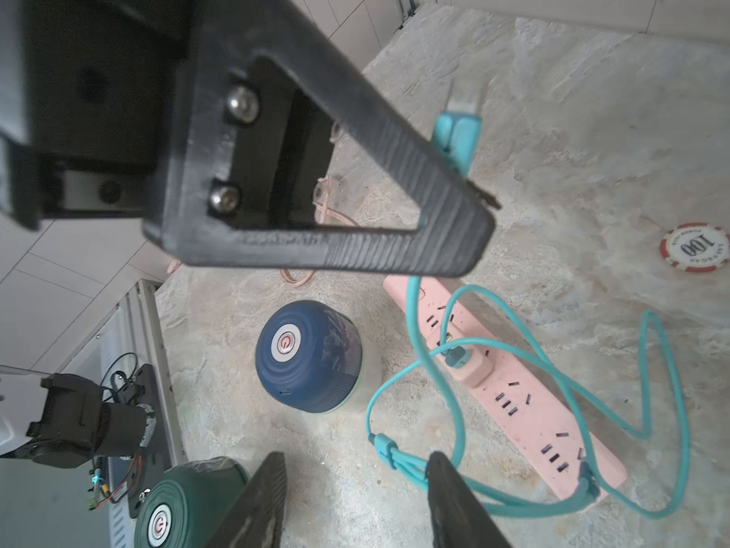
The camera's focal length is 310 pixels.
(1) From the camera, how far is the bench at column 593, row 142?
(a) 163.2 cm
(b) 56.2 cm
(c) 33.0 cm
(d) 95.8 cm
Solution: (c) 33.0 cm
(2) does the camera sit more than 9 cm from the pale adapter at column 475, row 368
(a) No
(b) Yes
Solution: (b) Yes
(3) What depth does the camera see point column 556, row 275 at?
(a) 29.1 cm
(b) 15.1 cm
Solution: (a) 29.1 cm
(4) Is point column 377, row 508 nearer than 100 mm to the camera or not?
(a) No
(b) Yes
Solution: (a) No
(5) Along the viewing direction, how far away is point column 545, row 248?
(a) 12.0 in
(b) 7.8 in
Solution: (a) 12.0 in
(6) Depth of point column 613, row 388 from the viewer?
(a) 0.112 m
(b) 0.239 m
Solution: (b) 0.239 m
